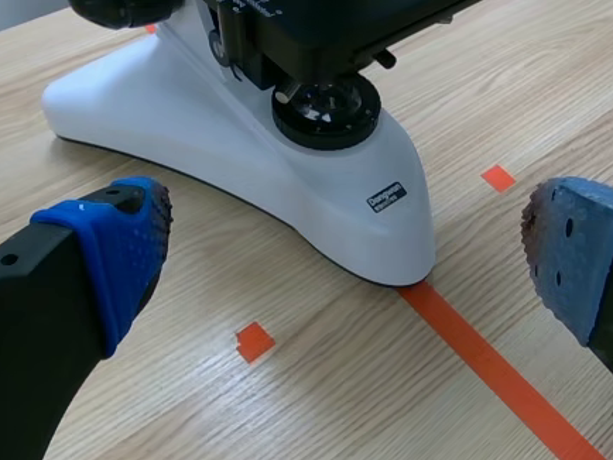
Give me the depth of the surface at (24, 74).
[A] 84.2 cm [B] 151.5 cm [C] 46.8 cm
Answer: C
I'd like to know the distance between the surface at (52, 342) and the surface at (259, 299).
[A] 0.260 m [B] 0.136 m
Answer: A
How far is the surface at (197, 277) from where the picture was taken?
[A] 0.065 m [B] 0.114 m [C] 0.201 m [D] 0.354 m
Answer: D
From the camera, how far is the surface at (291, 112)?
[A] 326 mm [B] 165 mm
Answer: A
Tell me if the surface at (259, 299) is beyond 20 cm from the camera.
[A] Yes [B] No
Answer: A
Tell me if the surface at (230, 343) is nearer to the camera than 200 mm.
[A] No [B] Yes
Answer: A
